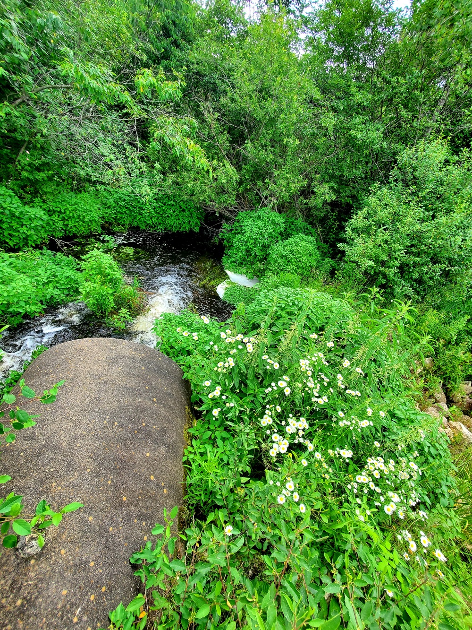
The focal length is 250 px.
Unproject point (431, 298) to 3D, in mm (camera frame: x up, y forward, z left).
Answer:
(317, 5020, -3858)

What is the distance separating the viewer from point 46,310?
457 centimetres

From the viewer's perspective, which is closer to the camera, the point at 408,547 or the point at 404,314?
the point at 408,547

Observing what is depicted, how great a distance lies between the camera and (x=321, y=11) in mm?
6844

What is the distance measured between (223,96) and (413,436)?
8.83 m

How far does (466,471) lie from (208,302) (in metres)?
4.75

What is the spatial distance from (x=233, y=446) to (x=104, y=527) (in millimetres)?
945

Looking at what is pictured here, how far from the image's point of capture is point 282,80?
19.8ft

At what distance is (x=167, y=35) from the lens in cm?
826

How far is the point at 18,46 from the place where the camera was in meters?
3.51

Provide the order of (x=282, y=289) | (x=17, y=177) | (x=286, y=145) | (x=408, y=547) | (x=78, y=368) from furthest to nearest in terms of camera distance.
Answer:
1. (x=286, y=145)
2. (x=17, y=177)
3. (x=282, y=289)
4. (x=78, y=368)
5. (x=408, y=547)

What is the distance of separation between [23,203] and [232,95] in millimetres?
5708

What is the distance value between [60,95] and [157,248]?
3.61m

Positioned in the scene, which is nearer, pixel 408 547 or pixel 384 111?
pixel 408 547

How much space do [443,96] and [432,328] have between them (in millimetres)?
5479

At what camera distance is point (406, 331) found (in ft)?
11.2

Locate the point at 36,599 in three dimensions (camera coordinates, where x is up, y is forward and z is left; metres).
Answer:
(-1.25, 1.12, 0.88)

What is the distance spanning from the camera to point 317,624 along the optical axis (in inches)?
31.1

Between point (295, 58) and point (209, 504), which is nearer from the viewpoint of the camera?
point (209, 504)

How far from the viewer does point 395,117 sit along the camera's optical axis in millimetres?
6227

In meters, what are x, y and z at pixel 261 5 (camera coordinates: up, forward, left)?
(8.94, 7.35, -0.73)

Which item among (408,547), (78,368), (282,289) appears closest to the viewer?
(408,547)

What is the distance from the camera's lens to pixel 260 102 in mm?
6605
